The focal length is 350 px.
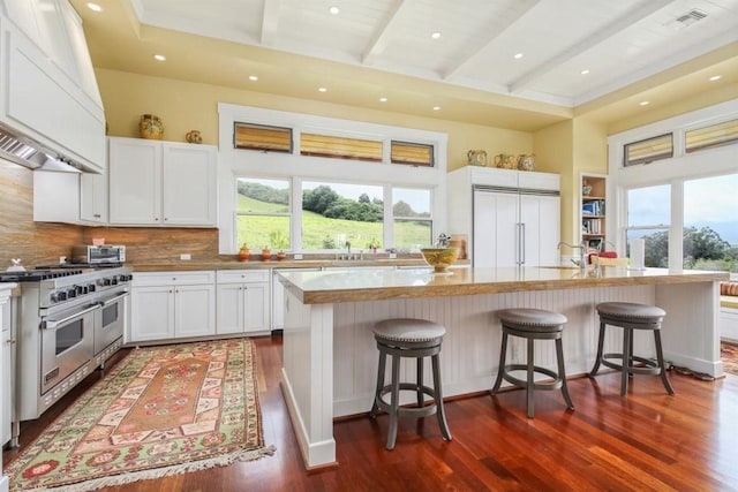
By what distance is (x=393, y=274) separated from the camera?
2570mm

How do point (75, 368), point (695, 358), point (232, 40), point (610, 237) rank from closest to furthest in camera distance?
point (75, 368) < point (695, 358) < point (232, 40) < point (610, 237)

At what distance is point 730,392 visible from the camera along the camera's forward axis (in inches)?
107

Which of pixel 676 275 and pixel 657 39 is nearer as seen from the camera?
pixel 676 275

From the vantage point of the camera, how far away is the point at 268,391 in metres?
2.75

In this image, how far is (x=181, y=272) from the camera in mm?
3928

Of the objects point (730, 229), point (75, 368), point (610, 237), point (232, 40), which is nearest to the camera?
point (75, 368)

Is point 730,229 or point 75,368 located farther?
point 730,229

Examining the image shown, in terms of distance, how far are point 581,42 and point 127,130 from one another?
18.2 ft

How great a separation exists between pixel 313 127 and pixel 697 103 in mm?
5296

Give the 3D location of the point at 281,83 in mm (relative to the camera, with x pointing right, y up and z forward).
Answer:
(-1113, 2078, 4488)

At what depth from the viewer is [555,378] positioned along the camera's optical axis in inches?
104

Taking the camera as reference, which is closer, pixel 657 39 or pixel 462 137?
pixel 657 39

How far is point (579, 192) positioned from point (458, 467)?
5.30 meters

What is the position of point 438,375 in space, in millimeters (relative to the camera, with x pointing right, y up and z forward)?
(405, -750, 2039)

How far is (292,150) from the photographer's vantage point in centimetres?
500

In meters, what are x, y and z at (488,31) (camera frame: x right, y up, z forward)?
(1.32, 2.38, 3.89)

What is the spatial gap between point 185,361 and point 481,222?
14.1ft

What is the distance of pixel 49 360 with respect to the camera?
2.22 metres

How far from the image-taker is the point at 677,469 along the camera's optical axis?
1789 mm

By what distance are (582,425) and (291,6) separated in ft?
14.1

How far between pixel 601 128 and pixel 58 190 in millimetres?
7513

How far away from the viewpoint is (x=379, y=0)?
11.1 ft
